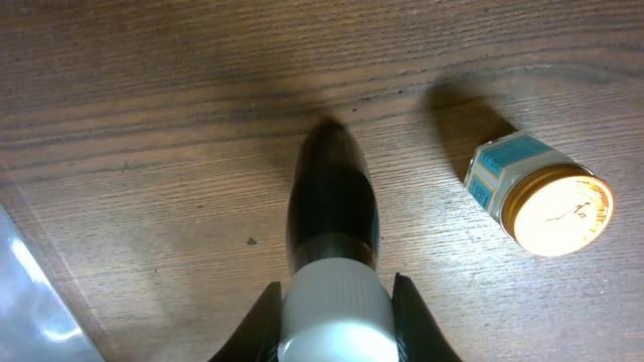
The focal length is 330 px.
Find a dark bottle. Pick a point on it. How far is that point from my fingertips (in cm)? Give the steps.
Where the fingertips would meet: pixel (318, 299), depth ≈ 9.5 cm
Dark bottle: pixel (332, 225), depth ≈ 9.4 cm
Forward = object depth - fingertip depth = 9.4 - 9.5 = -0.1 cm
Right of the fingertips ≈ 0.4 cm
Down from the fingertips ≈ -2.2 cm
Straight-line distance = √(forward² + right² + down²) = √((-0.1)² + 0.4² + (-2.2)²) = 2.2 cm
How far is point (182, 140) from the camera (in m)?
0.17
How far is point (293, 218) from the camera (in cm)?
10.8
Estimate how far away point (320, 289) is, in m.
0.07
